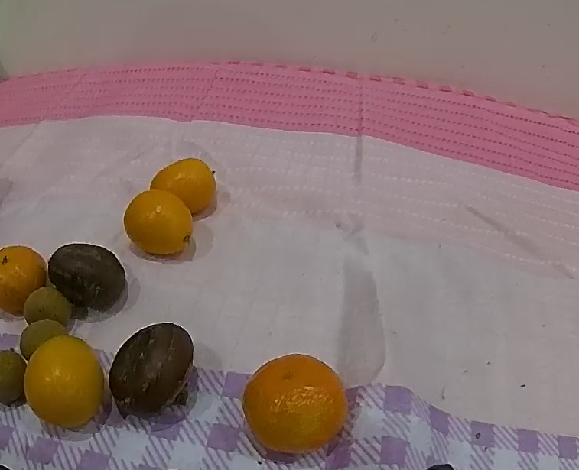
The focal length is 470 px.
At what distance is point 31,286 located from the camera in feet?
0.726

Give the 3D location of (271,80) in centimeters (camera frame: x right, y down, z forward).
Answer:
(-1.4, -15.9, 46.7)

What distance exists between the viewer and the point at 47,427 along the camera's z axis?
178 mm

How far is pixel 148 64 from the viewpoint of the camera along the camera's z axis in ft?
1.627

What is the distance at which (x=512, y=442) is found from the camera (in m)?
0.188

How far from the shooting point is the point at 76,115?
415 millimetres

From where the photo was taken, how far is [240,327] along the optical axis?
22.9cm

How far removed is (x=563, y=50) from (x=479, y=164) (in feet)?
0.730

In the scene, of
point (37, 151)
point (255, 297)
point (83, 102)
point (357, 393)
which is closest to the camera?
point (357, 393)

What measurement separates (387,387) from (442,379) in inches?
1.40

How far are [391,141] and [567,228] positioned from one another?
0.158 m

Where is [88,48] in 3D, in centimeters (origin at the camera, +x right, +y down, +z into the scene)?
(-22.8, -23.6, 50.2)

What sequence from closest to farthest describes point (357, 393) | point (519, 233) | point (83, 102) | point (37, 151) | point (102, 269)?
point (357, 393), point (102, 269), point (519, 233), point (37, 151), point (83, 102)

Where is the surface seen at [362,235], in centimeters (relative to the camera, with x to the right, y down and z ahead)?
(4.4, 0.0, 28.7)

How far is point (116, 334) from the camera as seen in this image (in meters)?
0.221

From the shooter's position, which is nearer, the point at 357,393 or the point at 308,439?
the point at 308,439

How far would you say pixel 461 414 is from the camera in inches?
7.81

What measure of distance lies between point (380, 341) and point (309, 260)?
67 millimetres

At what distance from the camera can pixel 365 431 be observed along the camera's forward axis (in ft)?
0.588

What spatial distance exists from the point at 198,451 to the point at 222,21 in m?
0.444

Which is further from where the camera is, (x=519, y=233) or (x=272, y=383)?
(x=519, y=233)

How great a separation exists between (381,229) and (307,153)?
0.323 ft

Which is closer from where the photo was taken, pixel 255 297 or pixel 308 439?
pixel 308 439
